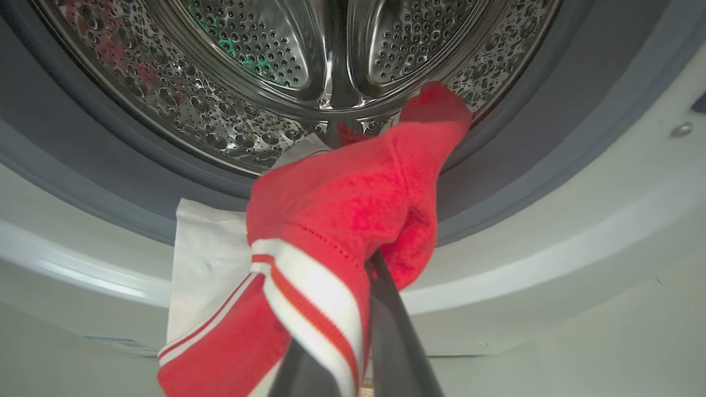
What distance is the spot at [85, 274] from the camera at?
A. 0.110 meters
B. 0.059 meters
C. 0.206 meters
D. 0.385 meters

C

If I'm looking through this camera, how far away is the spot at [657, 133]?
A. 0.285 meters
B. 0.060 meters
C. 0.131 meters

C

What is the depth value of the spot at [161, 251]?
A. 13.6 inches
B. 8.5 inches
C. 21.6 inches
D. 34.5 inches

B

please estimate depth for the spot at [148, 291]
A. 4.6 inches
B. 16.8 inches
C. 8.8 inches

C

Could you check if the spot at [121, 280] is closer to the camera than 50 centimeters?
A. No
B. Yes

B

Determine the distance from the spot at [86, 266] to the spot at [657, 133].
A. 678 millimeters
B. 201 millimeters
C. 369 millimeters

C

